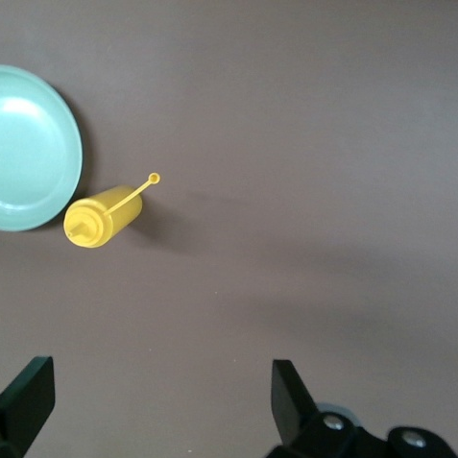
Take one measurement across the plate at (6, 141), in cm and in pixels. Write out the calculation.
Real span ≈ 20.1 cm
Edges: (5, 65), (5, 229)
Span in pixels = 229 − 65 = 164 px
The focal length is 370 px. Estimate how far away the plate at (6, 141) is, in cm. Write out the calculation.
Depth = focal length × real span / span in pixels = 370 × 20.1 / 164 = 45.3 cm
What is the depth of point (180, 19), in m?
0.43
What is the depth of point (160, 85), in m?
0.45
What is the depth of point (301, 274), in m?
0.49
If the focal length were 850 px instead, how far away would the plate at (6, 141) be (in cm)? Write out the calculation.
Depth = focal length × real span / span in pixels = 850 × 20.1 / 164 = 104.2 cm
